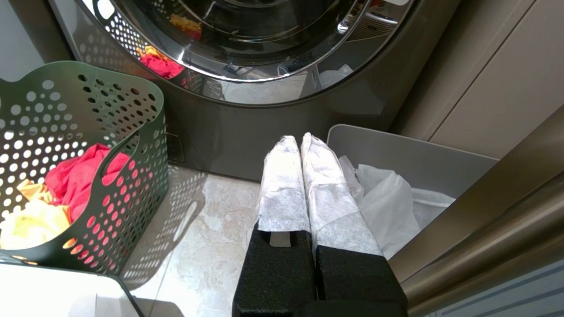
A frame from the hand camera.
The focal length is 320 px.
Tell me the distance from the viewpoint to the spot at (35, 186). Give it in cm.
65.7 cm
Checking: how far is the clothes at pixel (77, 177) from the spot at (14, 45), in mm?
300 mm
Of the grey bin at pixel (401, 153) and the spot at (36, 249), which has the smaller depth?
the spot at (36, 249)
